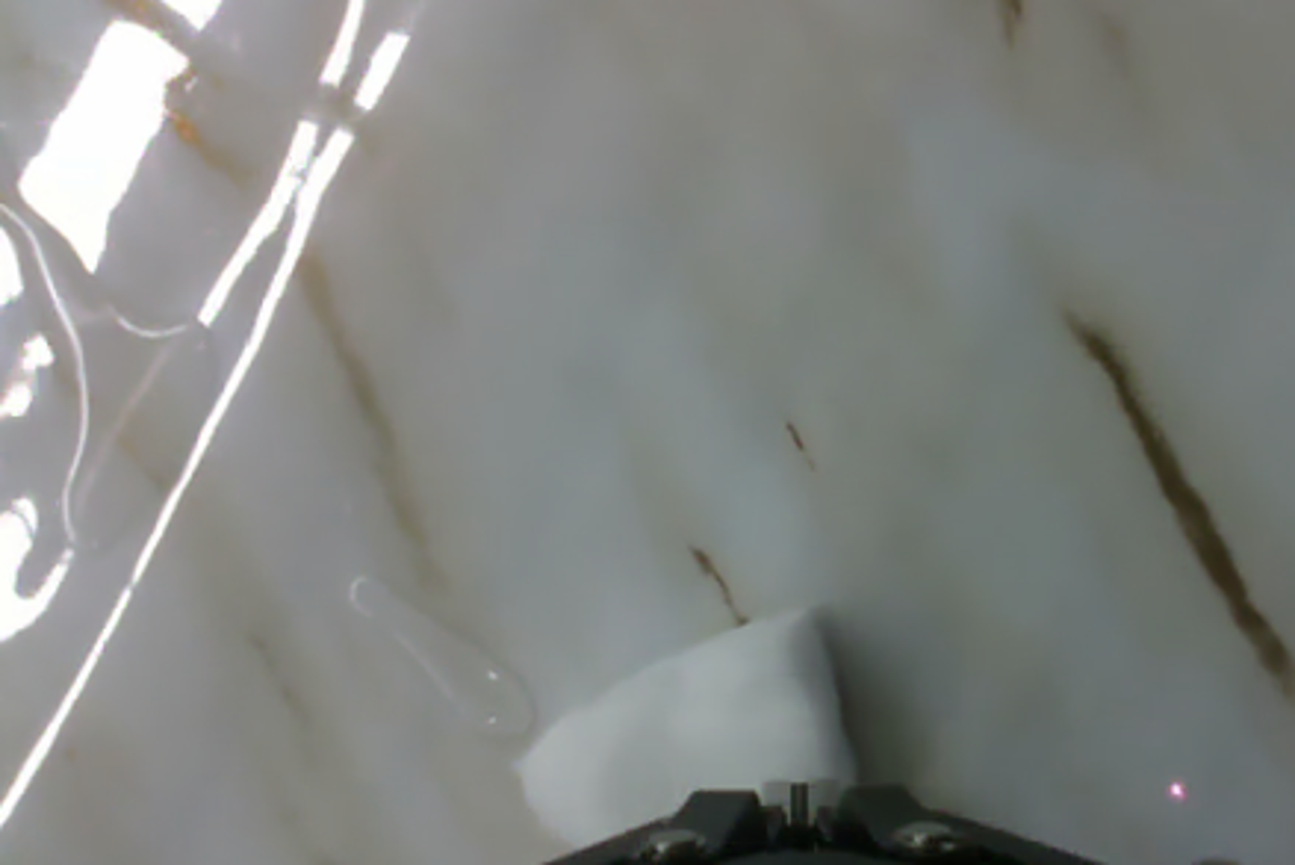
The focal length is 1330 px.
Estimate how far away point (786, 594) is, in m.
0.290
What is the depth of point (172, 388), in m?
0.306
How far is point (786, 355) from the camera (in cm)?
29.3
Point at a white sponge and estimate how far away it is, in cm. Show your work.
Position in the image: (718, 721)
Endpoints: (521, 771), (836, 693)
Size in pixels = sqrt((836 - 521)**2 + (771 - 693)**2) = 325 px
True size ~ 7.1 cm
Distance = focal length * true size / size in pixels = 1330 * 7.1 / 325 = 29.1 cm
